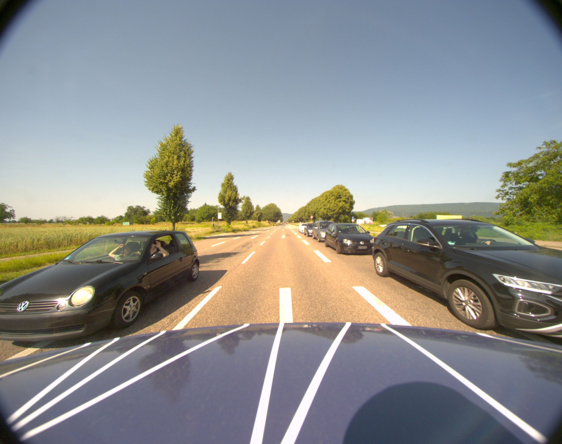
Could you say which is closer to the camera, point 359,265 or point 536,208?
point 359,265

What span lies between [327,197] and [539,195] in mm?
60354

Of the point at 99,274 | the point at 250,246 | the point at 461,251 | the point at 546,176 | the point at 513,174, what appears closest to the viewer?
the point at 99,274

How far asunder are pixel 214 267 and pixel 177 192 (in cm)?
1335

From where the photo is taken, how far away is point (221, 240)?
18549 mm

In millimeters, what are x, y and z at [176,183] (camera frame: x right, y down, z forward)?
(-9426, -3629, 17555)

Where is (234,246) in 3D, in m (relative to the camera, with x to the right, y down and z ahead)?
(-3.42, 1.59, 14.23)

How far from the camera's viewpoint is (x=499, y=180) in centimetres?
2542

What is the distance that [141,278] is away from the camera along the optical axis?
338 centimetres

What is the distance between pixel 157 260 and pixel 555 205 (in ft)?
114

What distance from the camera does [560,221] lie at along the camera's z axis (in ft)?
64.9

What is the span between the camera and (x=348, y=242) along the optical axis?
8.87 meters

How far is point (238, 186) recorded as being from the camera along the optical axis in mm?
39090

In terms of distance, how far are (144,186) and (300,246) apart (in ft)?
51.3

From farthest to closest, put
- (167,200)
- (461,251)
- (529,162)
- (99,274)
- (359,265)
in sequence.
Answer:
(529,162), (167,200), (359,265), (461,251), (99,274)

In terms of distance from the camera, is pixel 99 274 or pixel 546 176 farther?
pixel 546 176

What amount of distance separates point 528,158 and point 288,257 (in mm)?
33002

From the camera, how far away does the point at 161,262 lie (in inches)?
160

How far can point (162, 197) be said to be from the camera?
18.8m

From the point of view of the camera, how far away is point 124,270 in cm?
345

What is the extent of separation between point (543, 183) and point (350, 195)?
56.3 meters

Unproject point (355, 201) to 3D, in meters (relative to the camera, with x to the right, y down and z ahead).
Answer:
(28.80, -8.73, 77.51)
